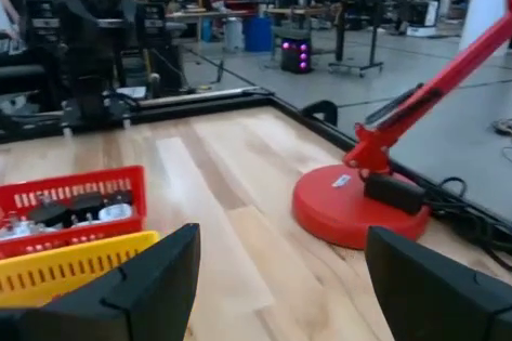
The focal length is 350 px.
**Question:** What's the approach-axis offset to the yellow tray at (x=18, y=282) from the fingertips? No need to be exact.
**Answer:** 5 in.

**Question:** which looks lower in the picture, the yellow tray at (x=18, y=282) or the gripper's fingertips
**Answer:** The yellow tray at (x=18, y=282).

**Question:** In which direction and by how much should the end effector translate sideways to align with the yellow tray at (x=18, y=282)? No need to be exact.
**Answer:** 7 in to the left.

